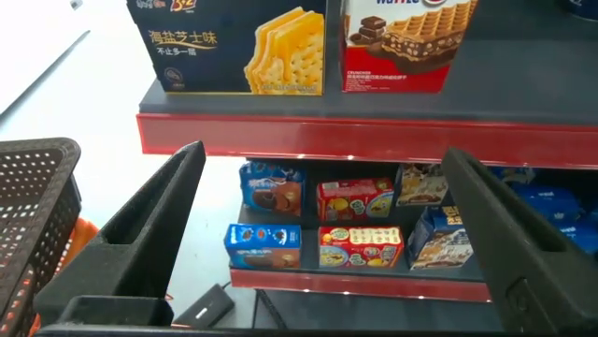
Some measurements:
Input: Does the camera see point column 187, row 309 at a greater distance than point column 276, row 229?
Output: yes
Input: Give the depth of point column 348, row 32 relative to the camera. I need it in cm. Just the number.
Output: 24.5
Input: Along the viewing direction, how far away is point column 144, row 117 in cm? Just the number.
Output: 27.4
Input: Say how far point column 499, row 20 is from point column 276, row 229. I need it in cm. Just the number.
Output: 43.2
Input: How far from point column 187, row 309 is point column 348, row 32 in cm? Just the number.
Output: 99.3
